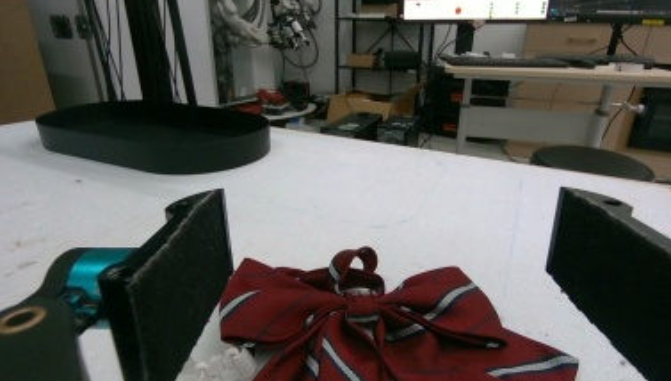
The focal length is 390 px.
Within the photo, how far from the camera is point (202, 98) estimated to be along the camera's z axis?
8.375 feet

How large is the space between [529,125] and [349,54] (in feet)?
6.641

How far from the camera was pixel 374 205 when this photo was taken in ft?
1.028

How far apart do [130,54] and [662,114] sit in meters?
2.563

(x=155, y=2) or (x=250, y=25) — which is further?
(x=250, y=25)

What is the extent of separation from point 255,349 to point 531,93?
2371mm

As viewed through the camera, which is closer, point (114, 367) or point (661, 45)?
point (114, 367)

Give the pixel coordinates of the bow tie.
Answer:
(376, 342)

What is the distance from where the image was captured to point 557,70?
4.342ft

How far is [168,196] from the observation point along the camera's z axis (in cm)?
32.6

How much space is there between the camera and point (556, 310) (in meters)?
0.197

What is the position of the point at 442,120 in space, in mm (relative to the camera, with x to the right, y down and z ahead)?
(775, -508, 2773)

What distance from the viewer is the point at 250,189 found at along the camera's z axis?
0.340m

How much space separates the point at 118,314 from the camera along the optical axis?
62mm

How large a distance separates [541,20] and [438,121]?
129.0 centimetres

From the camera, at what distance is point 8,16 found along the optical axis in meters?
1.599

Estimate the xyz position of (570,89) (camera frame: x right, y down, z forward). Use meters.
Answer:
(1.267, -0.542, 2.032)

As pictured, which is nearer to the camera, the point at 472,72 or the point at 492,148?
the point at 472,72
